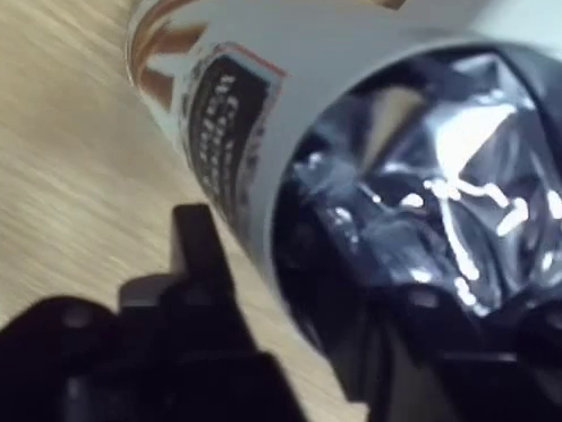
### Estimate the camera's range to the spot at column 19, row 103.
13.6 inches

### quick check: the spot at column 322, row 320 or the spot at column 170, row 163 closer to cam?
the spot at column 322, row 320

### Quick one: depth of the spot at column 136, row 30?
12.3 inches

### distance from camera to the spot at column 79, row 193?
14.3 inches

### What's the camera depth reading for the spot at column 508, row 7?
11.8 inches

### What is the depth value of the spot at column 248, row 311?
15.4 inches

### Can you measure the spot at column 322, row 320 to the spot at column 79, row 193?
8.9 inches

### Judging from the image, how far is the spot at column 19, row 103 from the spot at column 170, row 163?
2.8 inches

